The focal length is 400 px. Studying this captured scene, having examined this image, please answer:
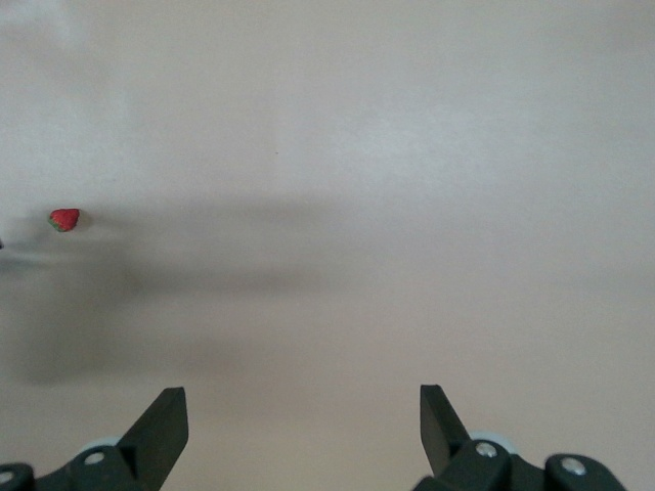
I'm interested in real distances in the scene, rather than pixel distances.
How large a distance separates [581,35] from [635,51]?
70 millimetres

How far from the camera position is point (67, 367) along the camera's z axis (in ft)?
2.02

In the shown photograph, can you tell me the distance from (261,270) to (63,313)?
0.32m

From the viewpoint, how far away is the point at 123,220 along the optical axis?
1.856ft

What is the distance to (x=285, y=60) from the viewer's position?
51.3cm

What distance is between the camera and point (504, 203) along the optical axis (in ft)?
1.77

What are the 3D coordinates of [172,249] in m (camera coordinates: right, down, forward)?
(-0.228, 0.003, 0.571)

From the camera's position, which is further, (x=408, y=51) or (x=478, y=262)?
(x=478, y=262)

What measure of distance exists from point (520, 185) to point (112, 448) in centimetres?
54.8

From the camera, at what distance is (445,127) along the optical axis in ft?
1.71

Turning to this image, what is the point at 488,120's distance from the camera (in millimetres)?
518

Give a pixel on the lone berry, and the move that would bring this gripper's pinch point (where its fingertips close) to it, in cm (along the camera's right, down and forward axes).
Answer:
(63, 219), offset (-36.7, -9.9, 39.4)

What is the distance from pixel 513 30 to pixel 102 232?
620 mm

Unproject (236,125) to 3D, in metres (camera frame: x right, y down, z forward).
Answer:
(-0.126, -0.164, 0.532)

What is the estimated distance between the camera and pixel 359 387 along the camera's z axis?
0.60 meters

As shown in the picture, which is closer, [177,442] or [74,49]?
[177,442]

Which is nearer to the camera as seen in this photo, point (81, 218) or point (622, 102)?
point (622, 102)

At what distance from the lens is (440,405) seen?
0.13 meters
